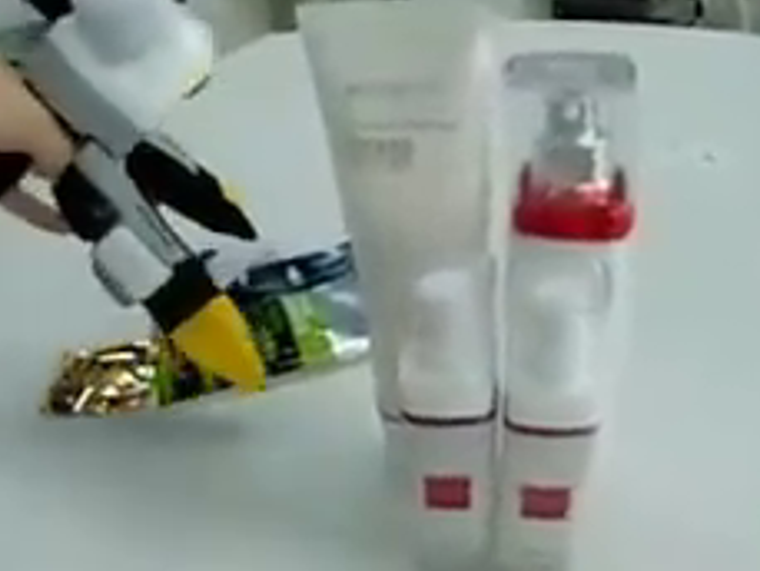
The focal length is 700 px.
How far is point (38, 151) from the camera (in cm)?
28.1
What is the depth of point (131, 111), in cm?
27.8
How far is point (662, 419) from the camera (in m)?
0.275
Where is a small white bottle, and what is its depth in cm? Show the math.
Pixel: (443, 370)
Endpoints: (404, 411), (494, 416)
Apparent size = sqrt((494 - 404)^2 + (416 - 411)^2) = 90 px
True size: about 2.5 cm
Depth = focal length * true size / apparent size = 700 * 2.5 / 90 = 19.4 cm
